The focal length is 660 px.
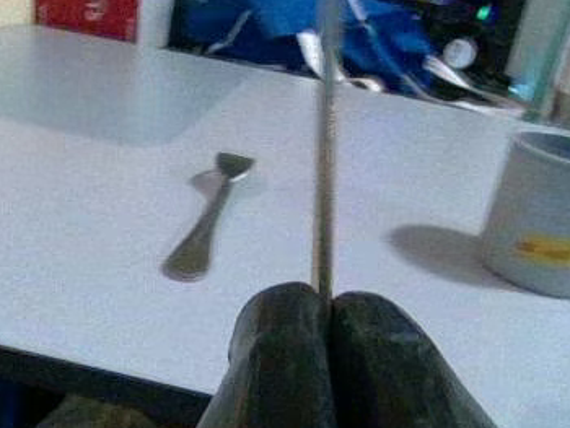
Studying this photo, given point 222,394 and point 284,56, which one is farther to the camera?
point 284,56

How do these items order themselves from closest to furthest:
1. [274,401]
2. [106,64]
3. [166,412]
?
[274,401]
[166,412]
[106,64]

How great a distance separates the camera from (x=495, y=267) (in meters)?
0.389

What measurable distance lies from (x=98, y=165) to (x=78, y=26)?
1.812 feet

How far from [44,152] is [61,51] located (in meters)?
0.381

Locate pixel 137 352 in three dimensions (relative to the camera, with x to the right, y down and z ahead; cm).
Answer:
(-6.0, 5.6, 26.5)

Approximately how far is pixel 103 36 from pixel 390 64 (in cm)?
41.6

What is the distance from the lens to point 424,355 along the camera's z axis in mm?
74

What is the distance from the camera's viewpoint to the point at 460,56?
3.798ft

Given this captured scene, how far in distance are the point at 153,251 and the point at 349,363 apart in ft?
0.925

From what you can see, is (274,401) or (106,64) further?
(106,64)

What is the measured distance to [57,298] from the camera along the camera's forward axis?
291 mm

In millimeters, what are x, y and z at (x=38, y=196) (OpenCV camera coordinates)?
(-144, -10, 387)

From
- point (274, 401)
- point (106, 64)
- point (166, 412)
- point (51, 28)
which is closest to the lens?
point (274, 401)

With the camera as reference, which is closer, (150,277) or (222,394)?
(222,394)

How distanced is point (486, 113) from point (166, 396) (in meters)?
0.818

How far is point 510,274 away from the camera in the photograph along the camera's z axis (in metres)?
0.383

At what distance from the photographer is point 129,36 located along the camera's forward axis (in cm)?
92.5

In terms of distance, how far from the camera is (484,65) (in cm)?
117.5

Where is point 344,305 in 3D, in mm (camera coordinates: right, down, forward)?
(8, 12, 87)

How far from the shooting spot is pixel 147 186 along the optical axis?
0.428 metres

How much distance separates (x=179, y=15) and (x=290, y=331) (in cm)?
102.7

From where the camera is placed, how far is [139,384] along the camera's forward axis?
0.809 ft
